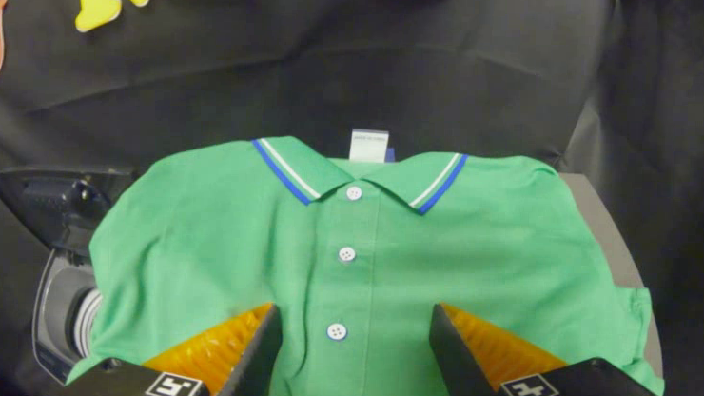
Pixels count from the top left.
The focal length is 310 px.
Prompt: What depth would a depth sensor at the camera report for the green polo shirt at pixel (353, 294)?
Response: Roughly 137 mm

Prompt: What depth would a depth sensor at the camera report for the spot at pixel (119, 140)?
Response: Roughly 551 mm

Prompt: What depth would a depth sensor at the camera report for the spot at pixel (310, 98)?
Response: Roughly 548 mm

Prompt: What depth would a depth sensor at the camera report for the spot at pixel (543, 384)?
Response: Roughly 60 mm

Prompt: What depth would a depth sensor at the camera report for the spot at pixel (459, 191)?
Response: Roughly 185 mm

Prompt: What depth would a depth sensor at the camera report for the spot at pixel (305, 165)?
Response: Roughly 195 mm

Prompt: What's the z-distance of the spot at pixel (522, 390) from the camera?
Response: Roughly 60 mm

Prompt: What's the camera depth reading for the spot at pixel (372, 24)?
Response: Roughly 433 mm

